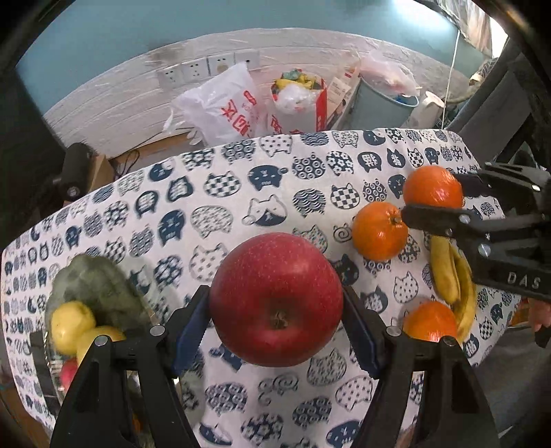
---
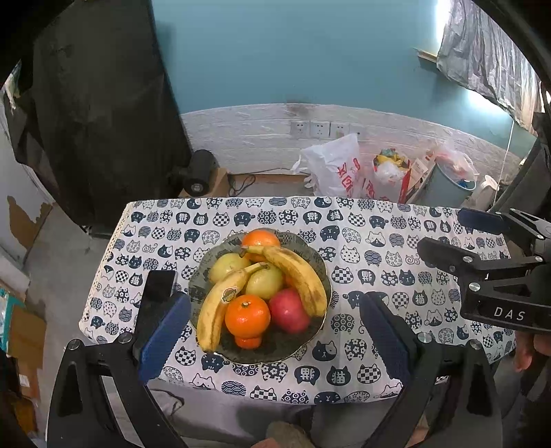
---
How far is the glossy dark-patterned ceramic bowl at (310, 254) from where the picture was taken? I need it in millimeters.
358
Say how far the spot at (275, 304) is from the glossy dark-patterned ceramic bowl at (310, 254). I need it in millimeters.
111
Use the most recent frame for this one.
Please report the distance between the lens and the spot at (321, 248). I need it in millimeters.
401
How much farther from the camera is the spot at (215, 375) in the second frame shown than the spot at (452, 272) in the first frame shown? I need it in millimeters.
85
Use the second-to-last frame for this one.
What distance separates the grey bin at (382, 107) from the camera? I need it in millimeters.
560
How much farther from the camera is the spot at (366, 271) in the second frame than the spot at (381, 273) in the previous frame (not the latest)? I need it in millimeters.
146
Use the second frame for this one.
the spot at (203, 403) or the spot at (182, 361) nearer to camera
spot at (182, 361)
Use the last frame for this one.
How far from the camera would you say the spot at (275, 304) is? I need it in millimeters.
292
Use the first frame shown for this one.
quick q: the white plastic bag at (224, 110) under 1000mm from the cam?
yes
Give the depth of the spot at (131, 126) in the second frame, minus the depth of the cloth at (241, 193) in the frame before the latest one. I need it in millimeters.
297
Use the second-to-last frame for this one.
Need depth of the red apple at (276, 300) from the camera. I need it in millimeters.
82
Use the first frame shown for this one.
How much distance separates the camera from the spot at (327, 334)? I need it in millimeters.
86
